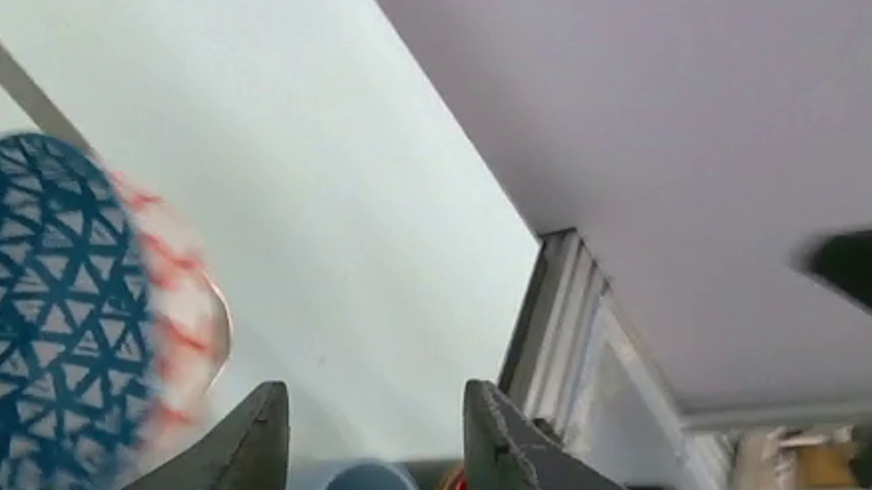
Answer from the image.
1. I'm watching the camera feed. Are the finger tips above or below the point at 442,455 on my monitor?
above
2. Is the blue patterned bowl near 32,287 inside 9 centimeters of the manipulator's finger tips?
no
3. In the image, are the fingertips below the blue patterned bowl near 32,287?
yes
